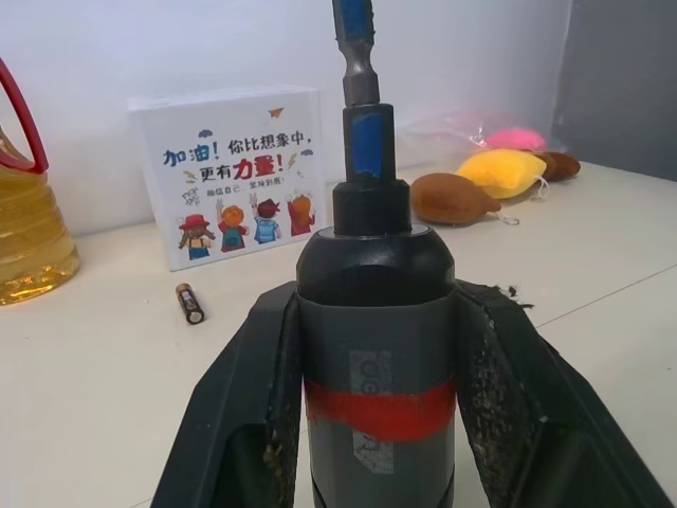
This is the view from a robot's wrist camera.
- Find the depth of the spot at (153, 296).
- 0.360 metres
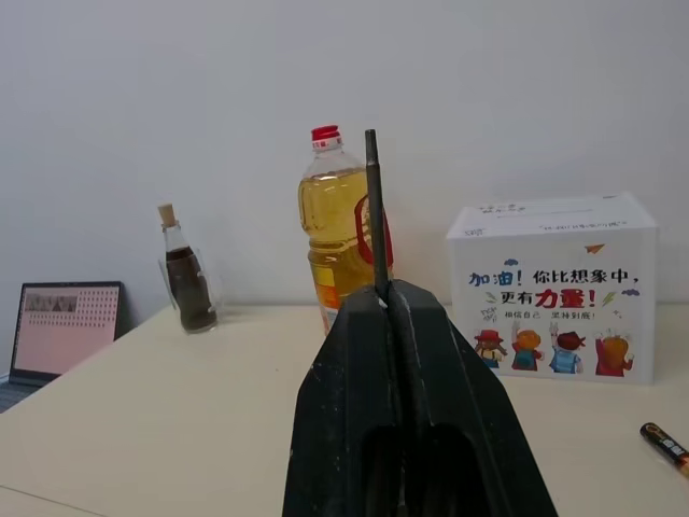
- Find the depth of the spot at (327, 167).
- 0.471 metres
